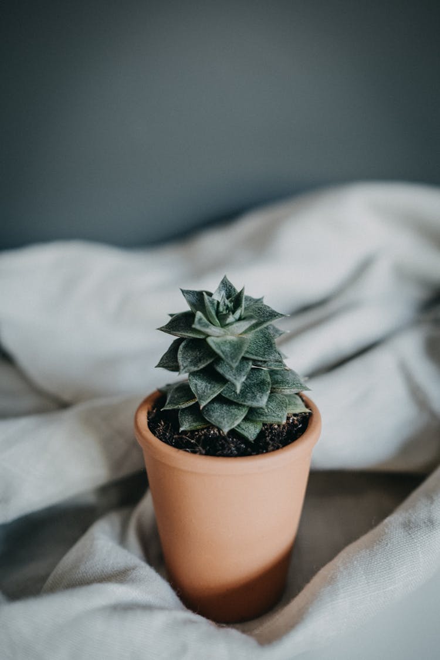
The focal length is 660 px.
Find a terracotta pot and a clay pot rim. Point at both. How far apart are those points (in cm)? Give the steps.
Terracotta pot: at (227, 518), depth ~ 23.0 cm
Clay pot rim: at (223, 461), depth ~ 21.7 cm
Difference in the image plane ~ 2.3 cm
Depth difference = 23.0 - 21.7 = 1.3 cm
Total distance = sqrt(difference in the image plane**2 + depth difference**2) = sqrt(2.3**2 + 1.3**2) = 2.6 cm
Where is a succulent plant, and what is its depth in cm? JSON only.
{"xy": [229, 364], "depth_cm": 21.8}
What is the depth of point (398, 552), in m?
0.233
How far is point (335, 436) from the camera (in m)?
0.287
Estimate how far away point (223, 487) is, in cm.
22.3
